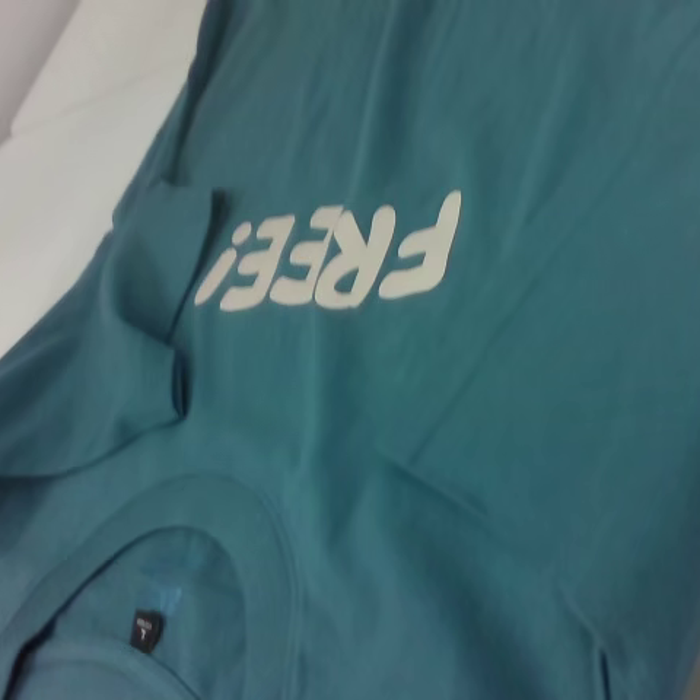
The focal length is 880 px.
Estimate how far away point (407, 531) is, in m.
0.29
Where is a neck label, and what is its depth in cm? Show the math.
Position in the image: (146, 629)
Edge pixels: (142, 650), (151, 611)
Span in the image = sqrt((151 - 142)**2 + (650 - 611)**2) = 40 px
Actual span ~ 1.6 cm
Depth = focal length * actual span / span in the image = 880 * 1.6 / 40 = 35.2 cm
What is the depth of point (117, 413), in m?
0.45
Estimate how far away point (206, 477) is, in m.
0.38
